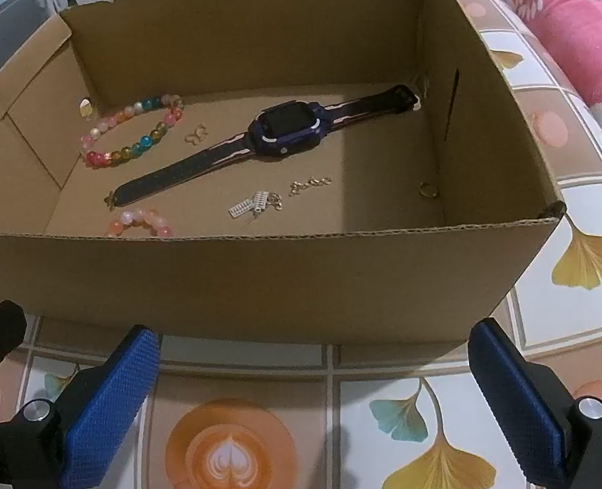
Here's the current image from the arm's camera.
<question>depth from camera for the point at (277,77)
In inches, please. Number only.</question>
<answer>11.8</answer>
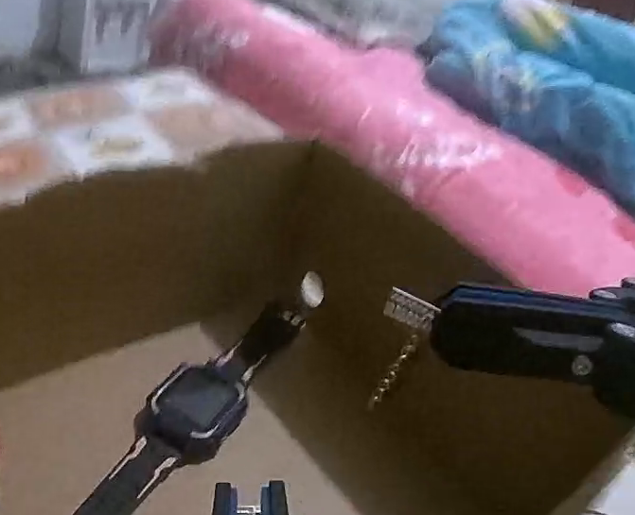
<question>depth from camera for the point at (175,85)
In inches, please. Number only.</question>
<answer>23.8</answer>
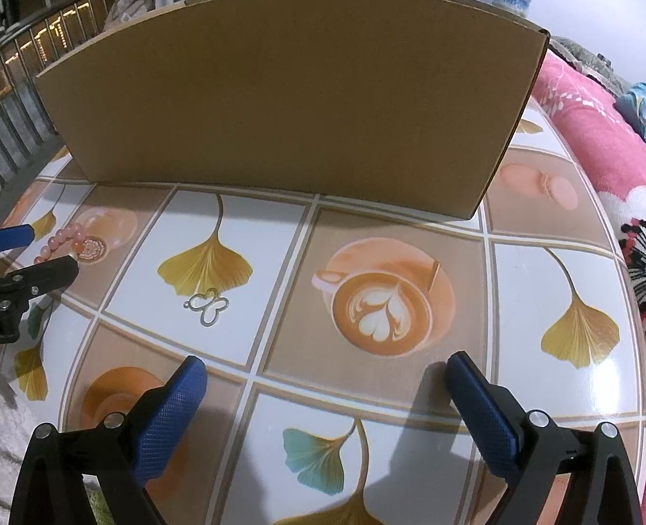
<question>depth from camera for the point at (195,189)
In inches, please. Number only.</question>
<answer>6.8</answer>
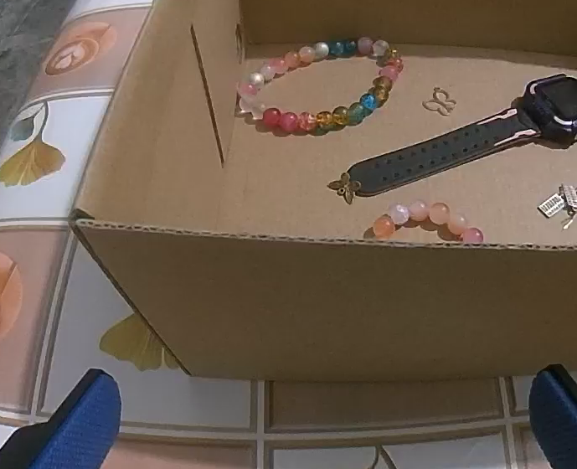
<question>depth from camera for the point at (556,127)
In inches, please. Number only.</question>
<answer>9.6</answer>
